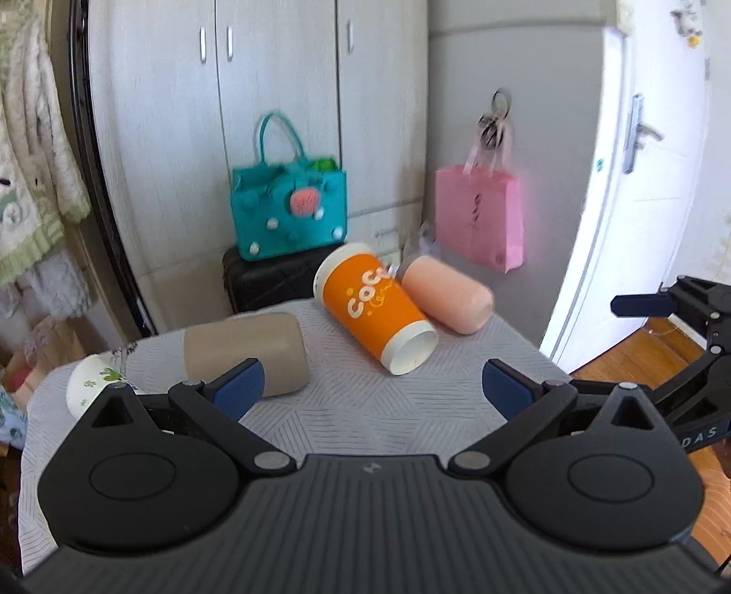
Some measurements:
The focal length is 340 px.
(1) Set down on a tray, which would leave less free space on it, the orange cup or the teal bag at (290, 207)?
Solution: the teal bag
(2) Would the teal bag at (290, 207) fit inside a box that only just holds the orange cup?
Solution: no
